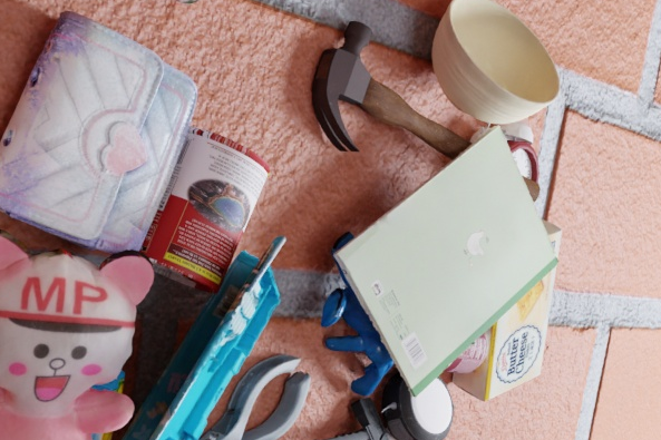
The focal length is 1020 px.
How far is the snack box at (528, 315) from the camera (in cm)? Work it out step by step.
Edges: (559, 228), (464, 390)
True size ≈ 22.5 cm
Size in the image = √((559 - 464)² + (390 - 228)²) = 188 px
Distance = focal length · true size / size in the image = 1020 · 22.5 / 188 = 122.1 cm
